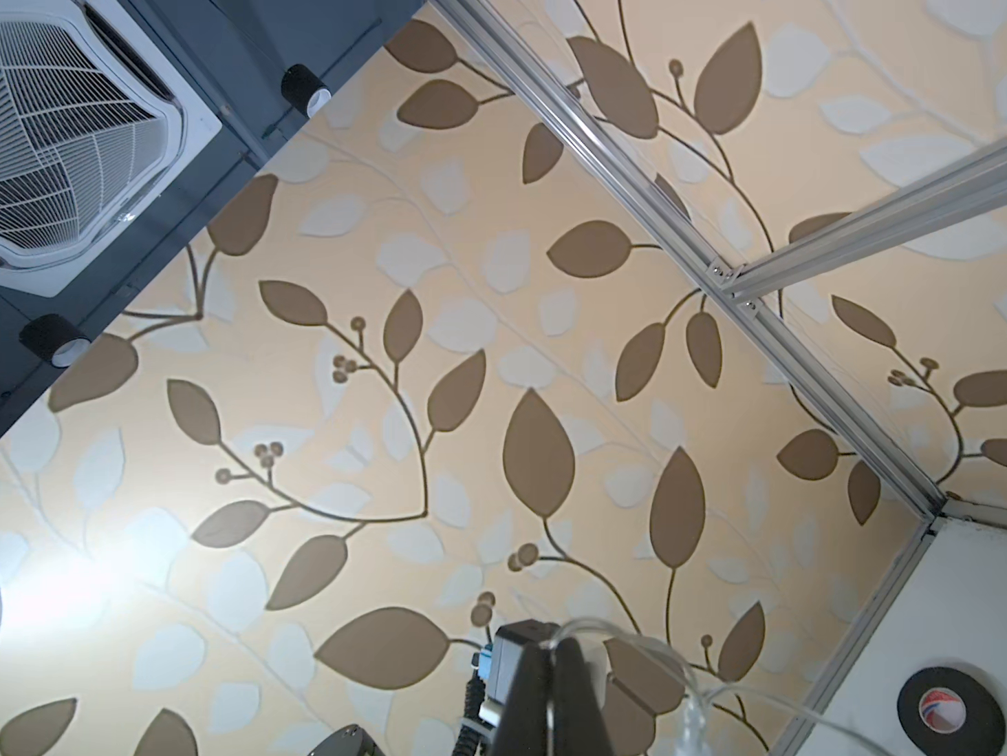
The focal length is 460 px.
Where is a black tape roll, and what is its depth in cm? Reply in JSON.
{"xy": [958, 741], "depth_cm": 46.3}
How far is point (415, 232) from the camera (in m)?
0.587
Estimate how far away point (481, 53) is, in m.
0.599
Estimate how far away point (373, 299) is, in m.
0.579
